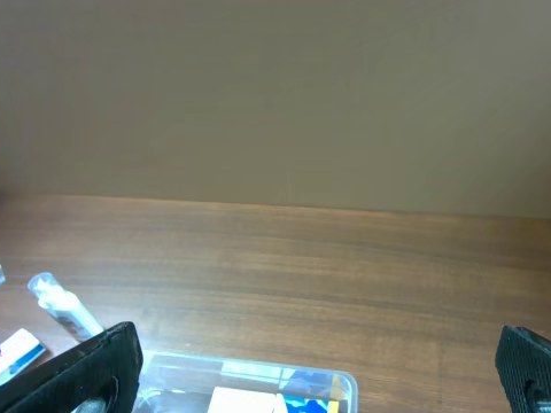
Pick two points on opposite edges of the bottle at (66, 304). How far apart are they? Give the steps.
Real span ≈ 4.1 cm
Edges: (54, 318), (75, 296)
Apparent span = √((75 - 54)² + (318 - 296)²) = 30 px
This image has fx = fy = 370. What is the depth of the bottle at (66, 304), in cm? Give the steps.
Depth = focal length × real span / apparent span = 370 × 4.1 / 30 = 50.6 cm
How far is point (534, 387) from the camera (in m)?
0.08
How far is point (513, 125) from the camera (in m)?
0.61
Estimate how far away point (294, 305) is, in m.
0.62
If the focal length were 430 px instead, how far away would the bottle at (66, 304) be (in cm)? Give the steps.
Depth = focal length × real span / apparent span = 430 × 4.1 / 30 = 58.8 cm
